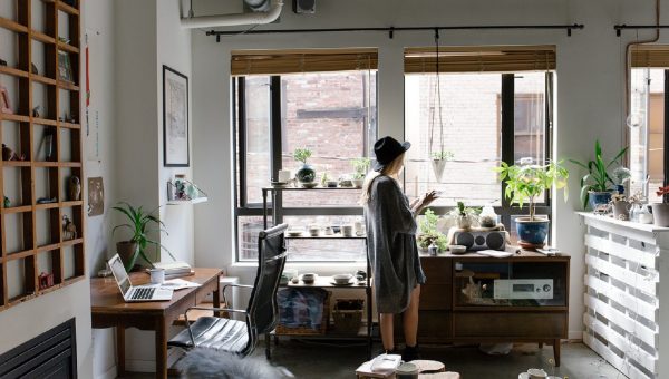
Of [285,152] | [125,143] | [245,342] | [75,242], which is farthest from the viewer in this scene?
[285,152]

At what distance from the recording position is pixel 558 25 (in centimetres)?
443

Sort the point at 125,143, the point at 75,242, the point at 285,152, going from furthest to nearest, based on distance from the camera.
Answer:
the point at 285,152
the point at 125,143
the point at 75,242

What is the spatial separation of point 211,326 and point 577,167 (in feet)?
9.58

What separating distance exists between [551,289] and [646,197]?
944 mm

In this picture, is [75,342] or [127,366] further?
[127,366]

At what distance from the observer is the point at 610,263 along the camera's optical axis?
3934 millimetres

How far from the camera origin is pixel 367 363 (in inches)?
106

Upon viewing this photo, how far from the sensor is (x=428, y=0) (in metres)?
4.46

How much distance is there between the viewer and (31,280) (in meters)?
2.11

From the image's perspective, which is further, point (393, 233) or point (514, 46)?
point (514, 46)

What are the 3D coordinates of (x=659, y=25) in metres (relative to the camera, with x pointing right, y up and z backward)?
(2.43, 1.23, -4.36)

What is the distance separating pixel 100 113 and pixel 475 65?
2.72 m

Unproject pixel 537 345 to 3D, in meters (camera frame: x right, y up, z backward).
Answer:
(1.52, -1.16, -4.37)

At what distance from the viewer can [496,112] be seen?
15.2ft

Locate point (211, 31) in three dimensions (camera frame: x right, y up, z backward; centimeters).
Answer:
(-96, 123, -453)

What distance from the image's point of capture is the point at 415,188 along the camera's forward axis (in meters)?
4.59

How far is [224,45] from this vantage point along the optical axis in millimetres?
4562

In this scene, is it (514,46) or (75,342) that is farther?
(514,46)

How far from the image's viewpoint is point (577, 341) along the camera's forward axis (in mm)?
4461

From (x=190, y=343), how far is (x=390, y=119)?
7.45 feet

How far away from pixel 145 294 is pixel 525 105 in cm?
319

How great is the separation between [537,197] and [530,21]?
1.37 m
